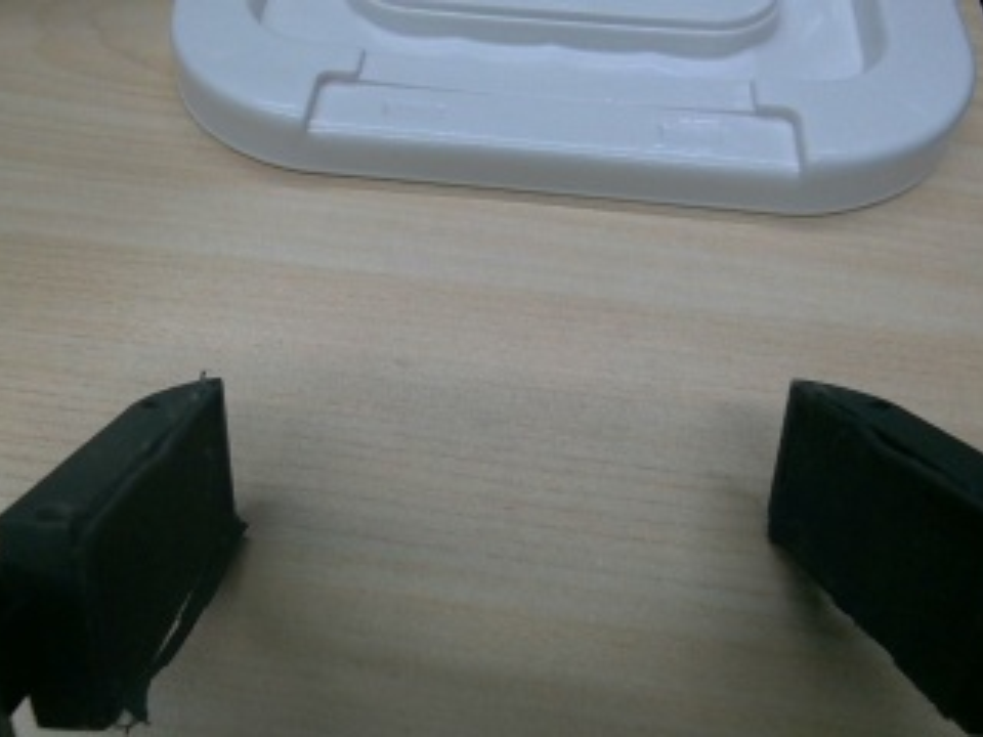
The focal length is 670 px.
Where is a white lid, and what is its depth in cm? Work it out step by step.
Position in the image: (775, 105)
Opposite edges: (188, 105), (966, 105)
Size in pixels = 966 - 188 = 778 px
Real size ≈ 15.1 cm
Depth = focal length × real size / size in pixels = 670 × 15.1 / 778 = 13.0 cm
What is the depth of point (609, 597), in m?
0.10
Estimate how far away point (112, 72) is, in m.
0.15
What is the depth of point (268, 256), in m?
0.12
